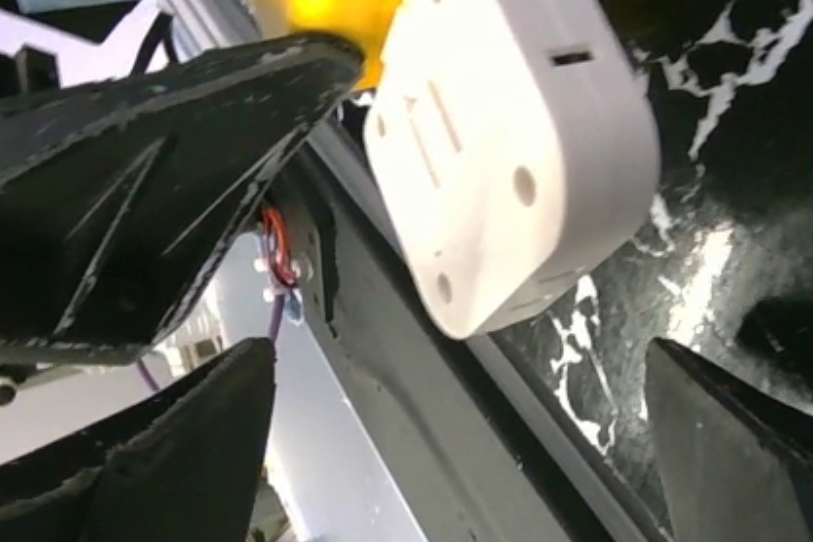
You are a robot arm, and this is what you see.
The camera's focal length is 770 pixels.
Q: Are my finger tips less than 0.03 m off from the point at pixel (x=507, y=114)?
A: Nope
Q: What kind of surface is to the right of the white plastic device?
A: A black surface with white marble-like veins
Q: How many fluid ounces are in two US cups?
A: Two US cups equal 16 US fluid ounces.
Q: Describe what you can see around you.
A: A white plastic device with rounded corners is in front of me, beside a grey metal rail and a black surface with white marble-like veins. Dark, scuffed gripper parts reach in from the left and the bottom corners. Some red and purple wires and a bright, pale area are visible on the left, and there is something yellow at the top.
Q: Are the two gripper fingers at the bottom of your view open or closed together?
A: They are open, with a wide gap between them.
